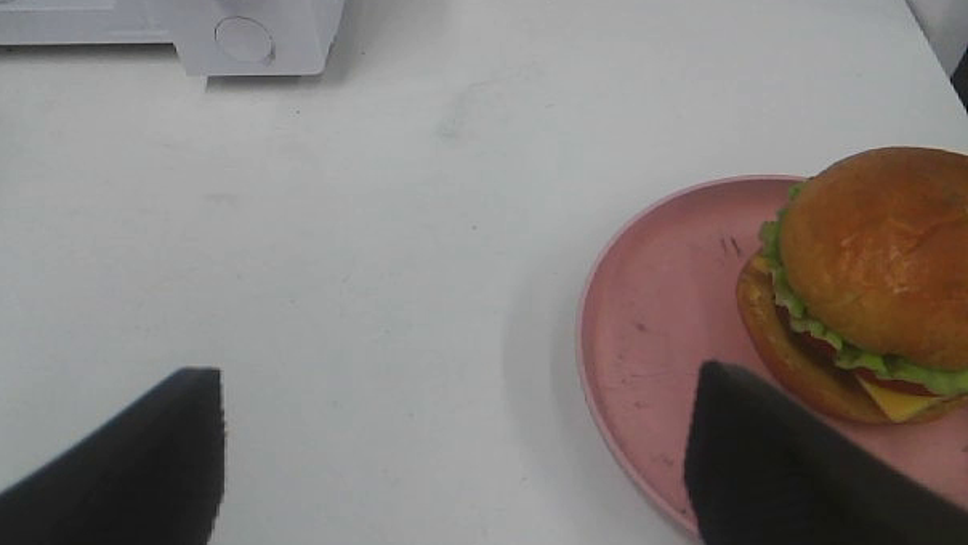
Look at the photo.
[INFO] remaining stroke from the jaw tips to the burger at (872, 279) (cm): 18.5
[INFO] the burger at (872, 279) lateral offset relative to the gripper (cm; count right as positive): 16.9
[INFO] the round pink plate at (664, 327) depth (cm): 39.9
